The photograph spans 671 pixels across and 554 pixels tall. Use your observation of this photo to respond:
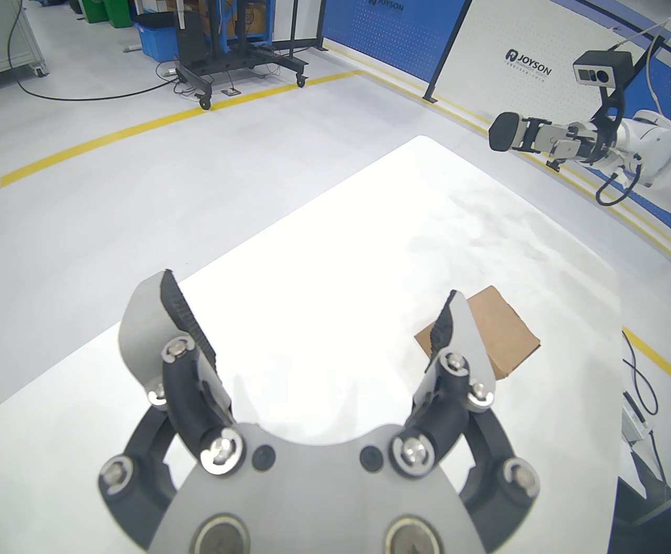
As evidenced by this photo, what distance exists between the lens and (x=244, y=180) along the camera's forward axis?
1.346 m

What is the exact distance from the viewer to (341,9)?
102.00 inches

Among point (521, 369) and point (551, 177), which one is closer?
point (521, 369)

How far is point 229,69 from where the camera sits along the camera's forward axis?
1875 mm

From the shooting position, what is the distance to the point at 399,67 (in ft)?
8.628

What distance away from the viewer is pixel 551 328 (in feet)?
1.296

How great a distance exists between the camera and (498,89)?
2.234 meters

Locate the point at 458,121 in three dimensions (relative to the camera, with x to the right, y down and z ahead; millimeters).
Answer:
(1412, -1630, 2485)

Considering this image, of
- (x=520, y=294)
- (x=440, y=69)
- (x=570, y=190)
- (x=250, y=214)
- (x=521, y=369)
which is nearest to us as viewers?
(x=521, y=369)

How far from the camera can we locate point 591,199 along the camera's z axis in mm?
2168

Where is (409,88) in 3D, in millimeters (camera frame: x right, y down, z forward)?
(977, -2129, 2678)

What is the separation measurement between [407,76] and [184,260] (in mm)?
3090

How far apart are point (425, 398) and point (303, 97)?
8.350 feet

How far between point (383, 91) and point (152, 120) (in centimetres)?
219.2

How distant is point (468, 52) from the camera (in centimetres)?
220.0

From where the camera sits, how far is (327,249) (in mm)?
373

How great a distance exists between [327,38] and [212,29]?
1837 millimetres

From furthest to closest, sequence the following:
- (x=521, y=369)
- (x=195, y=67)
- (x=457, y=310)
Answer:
(x=195, y=67)
(x=521, y=369)
(x=457, y=310)

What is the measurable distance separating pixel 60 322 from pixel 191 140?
3.930ft

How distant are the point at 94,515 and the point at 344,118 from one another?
2376 millimetres

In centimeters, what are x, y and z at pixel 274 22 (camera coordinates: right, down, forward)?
(-47.5, -265.5, 241.0)

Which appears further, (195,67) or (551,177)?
(551,177)

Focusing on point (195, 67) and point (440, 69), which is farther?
point (440, 69)
